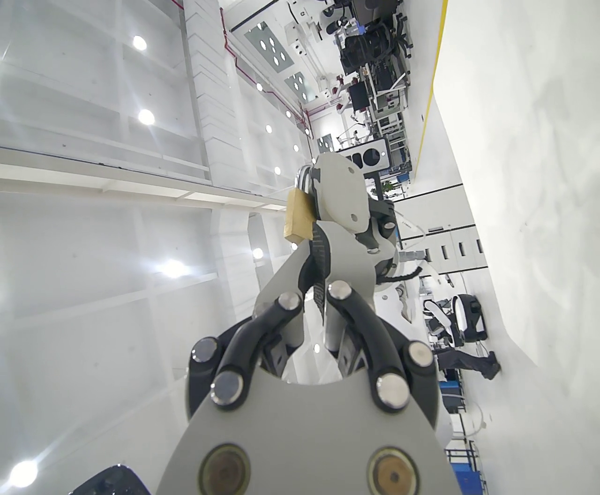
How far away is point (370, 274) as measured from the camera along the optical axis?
0.378 feet

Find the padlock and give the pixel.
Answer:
[298,219]
